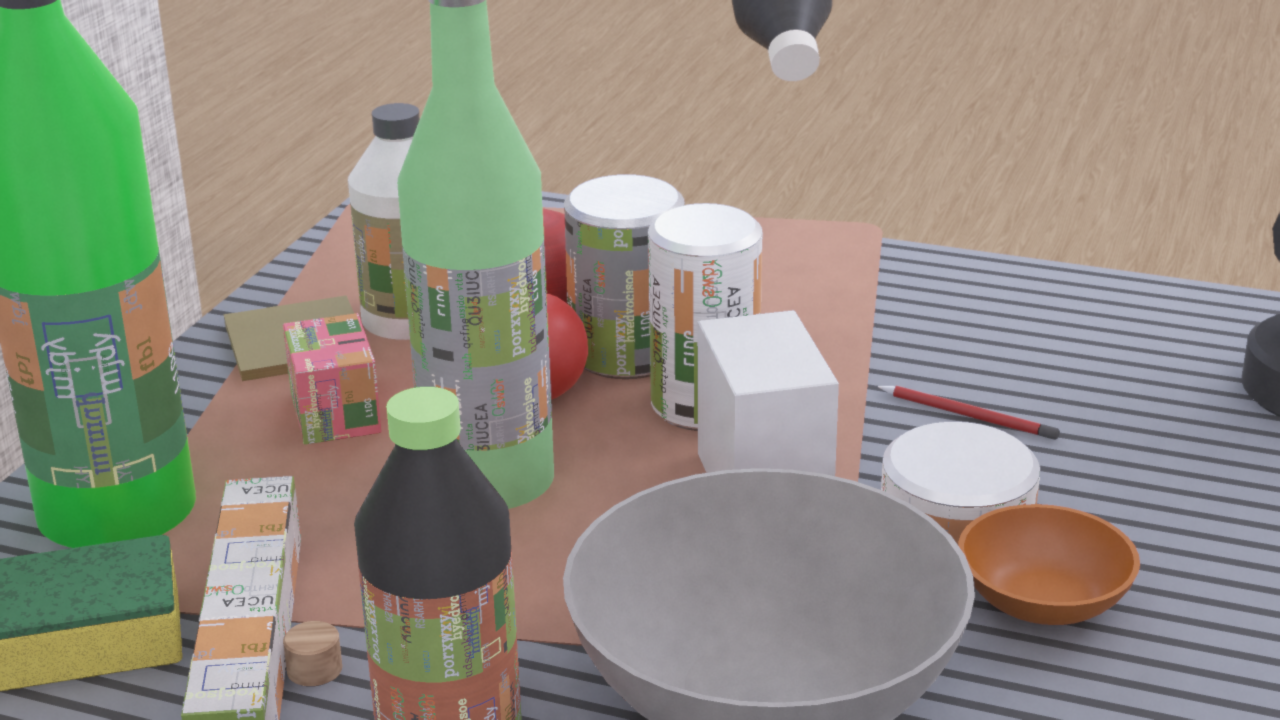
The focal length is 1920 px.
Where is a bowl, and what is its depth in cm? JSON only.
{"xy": [768, 598], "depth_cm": 97.2}
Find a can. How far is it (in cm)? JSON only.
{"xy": [614, 268], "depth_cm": 116.0}
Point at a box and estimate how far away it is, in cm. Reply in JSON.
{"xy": [764, 396], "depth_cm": 100.8}
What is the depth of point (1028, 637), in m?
0.963
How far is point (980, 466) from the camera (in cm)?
104.0
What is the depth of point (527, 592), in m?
1.002
